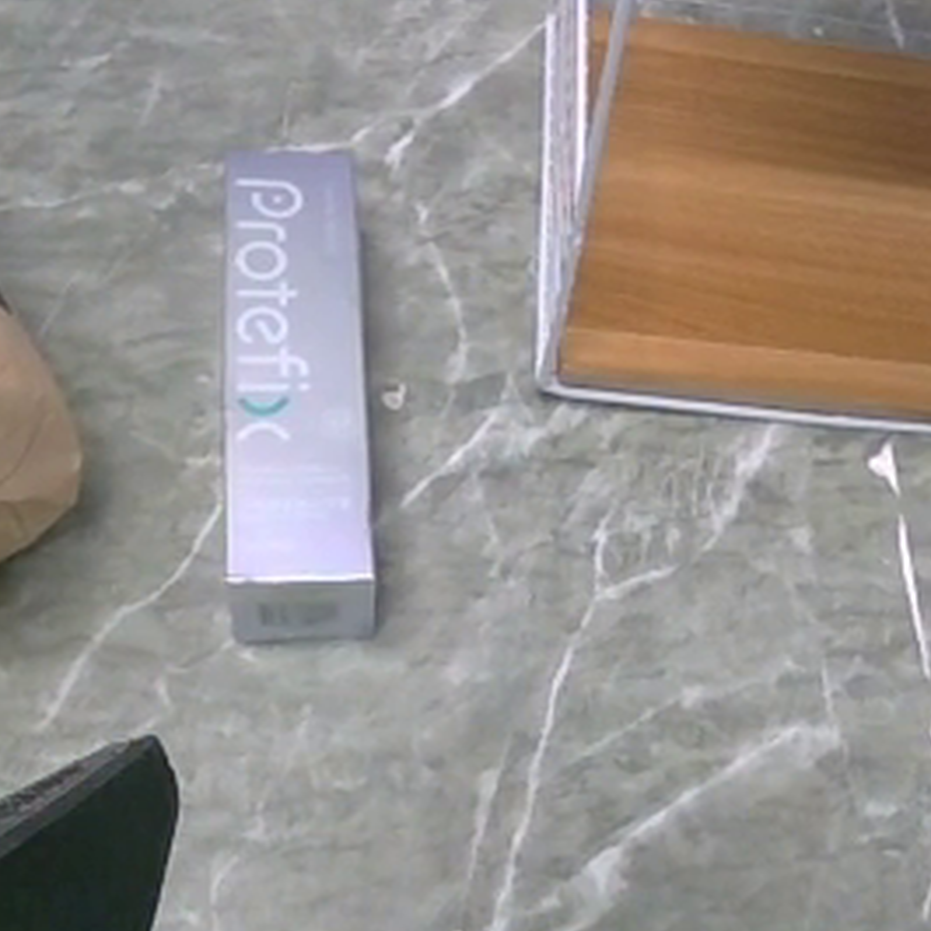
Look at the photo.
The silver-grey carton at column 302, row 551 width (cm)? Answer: 4.1 centimeters
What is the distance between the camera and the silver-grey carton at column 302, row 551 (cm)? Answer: 39.8 centimeters
